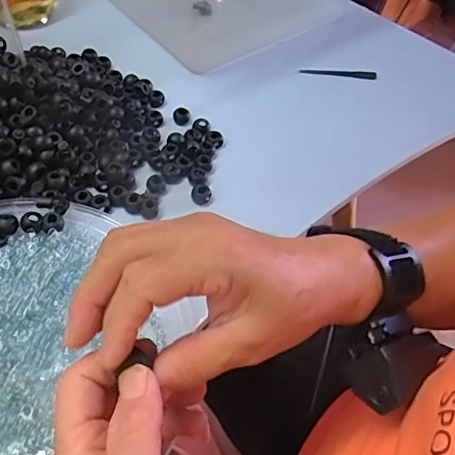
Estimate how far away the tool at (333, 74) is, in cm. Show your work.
Opposite edges: (299, 70), (376, 76)
Physical span parallel to the image plane: about 8.9 cm
Span in the image = sqrt((376 - 299)^2 + (76 - 70)^2) = 77 px
Focal length: about 510 px
Distance from the camera = focal length * physical span / span in the image = 510 * 8.9 / 77 = 58.9 cm
